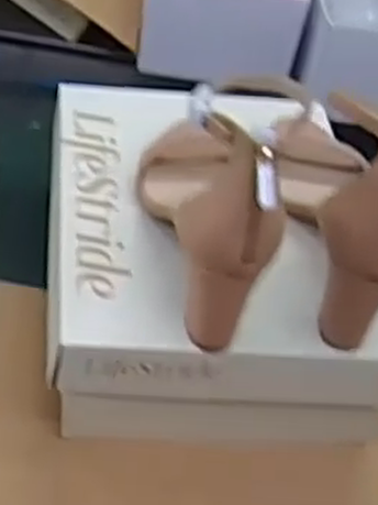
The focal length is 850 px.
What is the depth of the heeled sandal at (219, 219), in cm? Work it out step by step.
Endpoints: (202, 86), (216, 352)
True size: about 17.9 cm
Size in pixels = sqrt((216 - 202)^2 + (352 - 86)^2) = 266 px
Distance from the camera = focal length * true size / size in pixels = 850 * 17.9 / 266 = 57.2 cm
